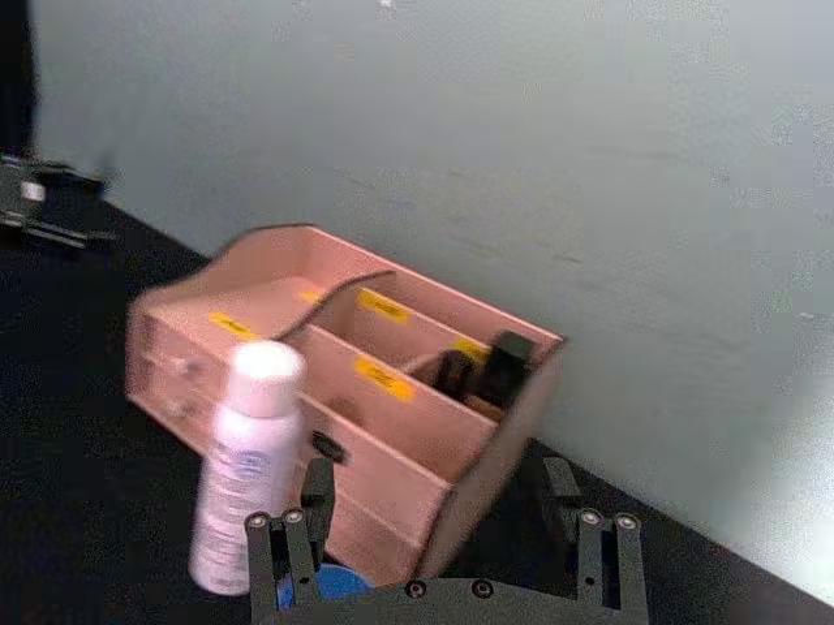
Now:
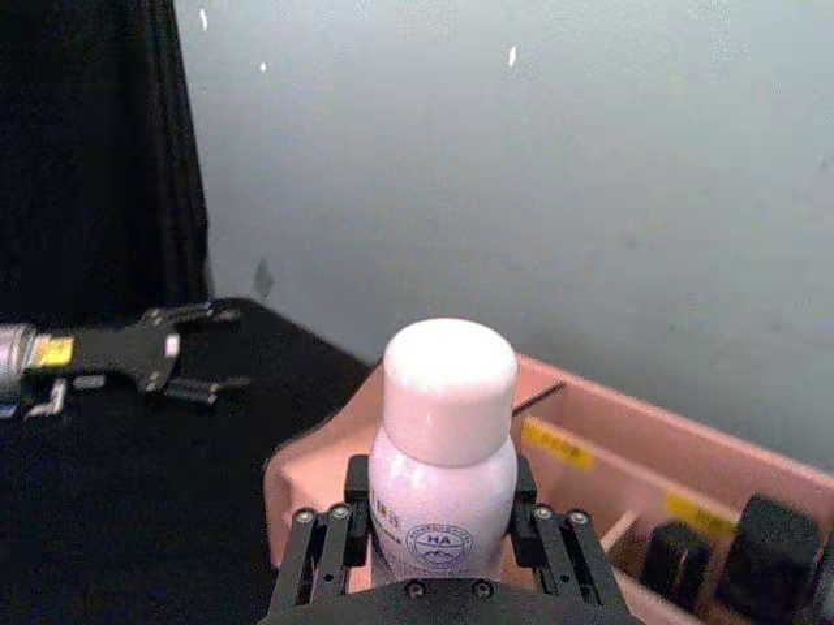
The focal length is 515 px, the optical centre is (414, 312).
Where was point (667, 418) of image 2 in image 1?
[463, 296]
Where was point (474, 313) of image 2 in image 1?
[324, 221]
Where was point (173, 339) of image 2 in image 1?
[31, 187]
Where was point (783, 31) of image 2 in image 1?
[572, 33]
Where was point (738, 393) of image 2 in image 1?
[513, 294]
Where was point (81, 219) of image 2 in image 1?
out of view
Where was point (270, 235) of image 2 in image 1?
[118, 124]
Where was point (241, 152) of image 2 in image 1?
[90, 28]
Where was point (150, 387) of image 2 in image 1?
[14, 223]
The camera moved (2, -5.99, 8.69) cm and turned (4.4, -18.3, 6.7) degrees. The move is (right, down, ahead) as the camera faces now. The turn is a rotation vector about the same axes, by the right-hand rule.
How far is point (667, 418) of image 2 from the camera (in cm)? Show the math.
Match in image 1: (463, 296)
Lens distortion: small
Corrected for the turn = (463, 296) rotated by (-4.4, 18.3, -6.7) degrees = (640, 320)
Disparity in y = 320 - 418 = -98 px
Pixels from centre = 320 - 312 = 8 px
Depth = (focal length * move down - pixels from centre * move ahead) / disparity = (515 * (-5.99) - 8 * 8.69) / (-98) = (-3084.85 - 69.52) / (-98) = -3154.37 / (-98) = 32.2 cm
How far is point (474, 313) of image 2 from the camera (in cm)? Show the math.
Match in image 1: (324, 221)
Lens distortion: small
Corrected for the turn = (324, 221) rotated by (-4.4, 18.3, -6.7) degrees = (482, 263)
Disparity in y = 263 - 313 = -50 px
Pixels from centre = 263 - 312 = -49 px
Depth = (focal length * move down - pixels from centre * move ahead) / disparity = (515 * (-5.99) - (-49) * 8.69) / (-50) = (-3084.85 - (-425.81)) / (-50) = -2659.04 / (-50) = 53.2 cm
